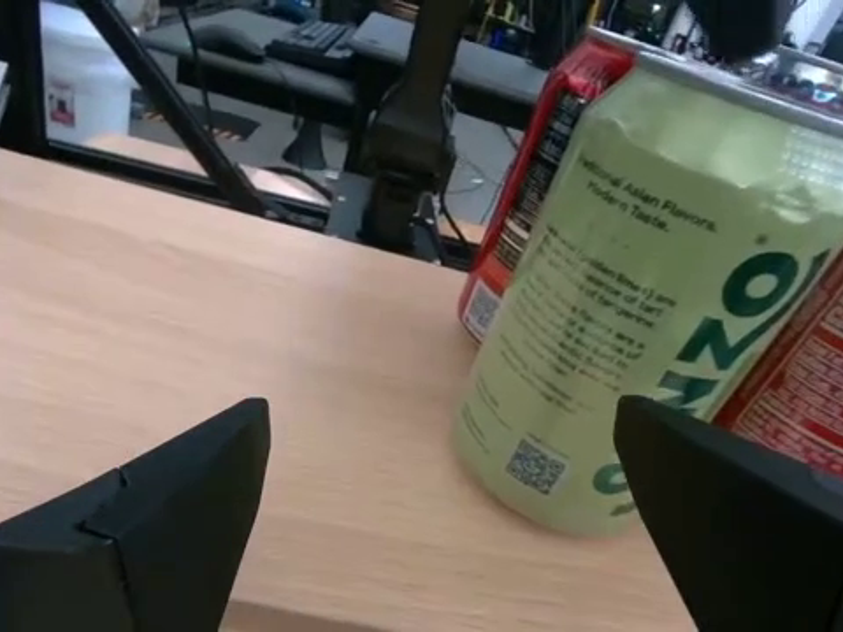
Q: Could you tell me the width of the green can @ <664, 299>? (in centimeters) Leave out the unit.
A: 6.4
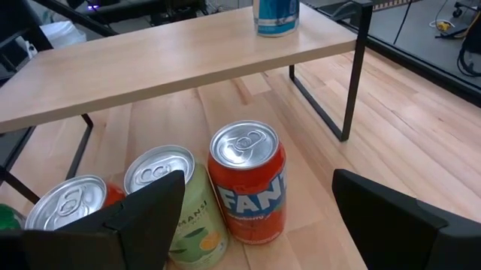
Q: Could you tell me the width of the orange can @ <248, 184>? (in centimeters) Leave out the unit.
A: 5.9
